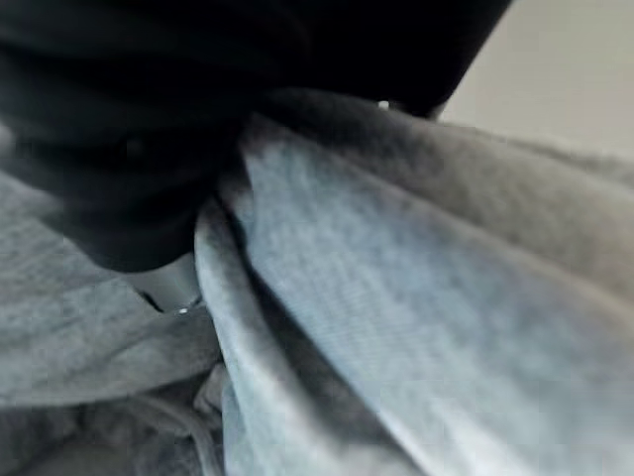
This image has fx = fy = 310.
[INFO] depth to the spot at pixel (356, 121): 7 cm
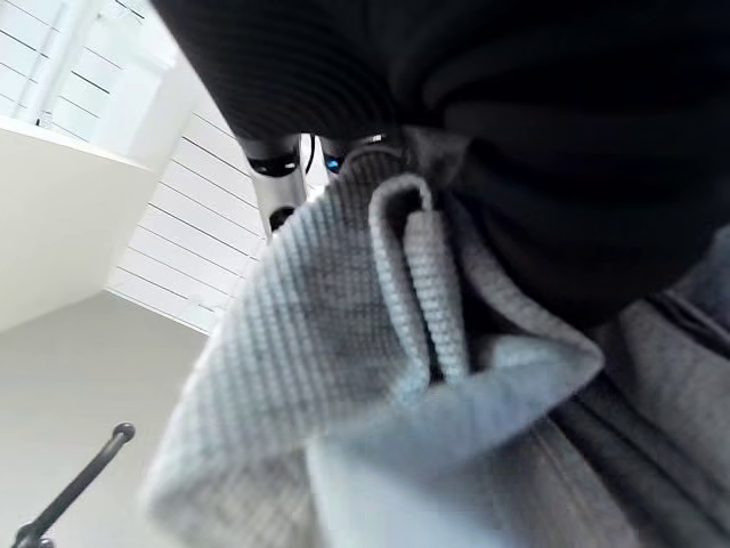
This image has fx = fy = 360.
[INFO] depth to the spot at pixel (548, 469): 6 cm
